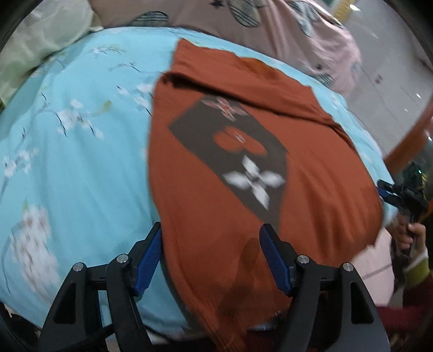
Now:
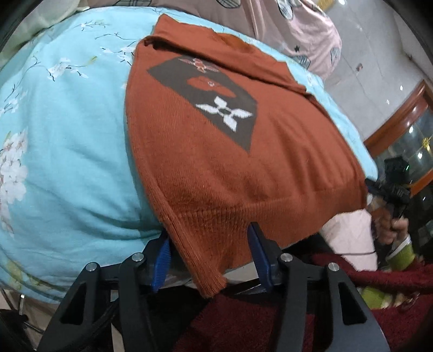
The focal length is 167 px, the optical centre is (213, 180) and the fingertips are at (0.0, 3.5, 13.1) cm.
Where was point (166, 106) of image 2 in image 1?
[193, 186]
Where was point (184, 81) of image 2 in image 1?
[210, 138]
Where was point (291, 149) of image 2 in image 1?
[319, 211]
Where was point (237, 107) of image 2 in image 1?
[267, 168]
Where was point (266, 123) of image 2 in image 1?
[296, 183]
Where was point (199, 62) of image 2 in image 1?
[224, 103]
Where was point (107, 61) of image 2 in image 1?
[122, 110]
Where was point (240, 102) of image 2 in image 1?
[271, 159]
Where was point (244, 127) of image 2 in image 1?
[275, 200]
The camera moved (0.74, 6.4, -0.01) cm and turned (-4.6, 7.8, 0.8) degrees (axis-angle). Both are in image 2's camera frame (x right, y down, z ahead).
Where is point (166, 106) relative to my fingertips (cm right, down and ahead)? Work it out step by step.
In image 1: (193, 186)
Lens distortion: too large to triangulate
Estimated depth ≈ 14.4 cm
Right of the camera ≈ -4.4 cm
Down from the camera ≈ -7.1 cm
From the fingertips = (right, down, depth) - fingertips = (-4.4, -7.1, 14.4) - (0.0, 3.5, 13.1) = (-4.4, -10.6, 1.3) cm
Is that point where the fingertips would close? no
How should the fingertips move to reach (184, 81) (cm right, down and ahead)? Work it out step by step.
In image 1: (210, 138)
Lens distortion: too large to triangulate
Estimated depth ≈ 18.2 cm
Right of the camera ≈ -3.6 cm
Down from the camera ≈ -12.6 cm
From the fingertips = (right, down, depth) - fingertips = (-3.6, -12.6, 18.2) - (0.0, 3.5, 13.1) = (-3.6, -16.1, 5.1) cm
Is that point where the fingertips would close? no
